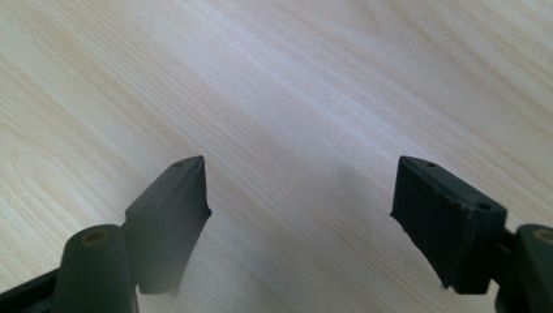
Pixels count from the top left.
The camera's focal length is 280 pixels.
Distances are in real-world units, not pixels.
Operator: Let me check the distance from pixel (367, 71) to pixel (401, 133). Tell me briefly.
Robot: About 3.6 cm apart.
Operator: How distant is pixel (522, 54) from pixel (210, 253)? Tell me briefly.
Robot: It comes to 18.3 cm.
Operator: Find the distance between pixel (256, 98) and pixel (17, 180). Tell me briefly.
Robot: Looks like 13.7 cm.
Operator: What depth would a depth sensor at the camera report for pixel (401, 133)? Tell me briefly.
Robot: Close to 14.0 cm.
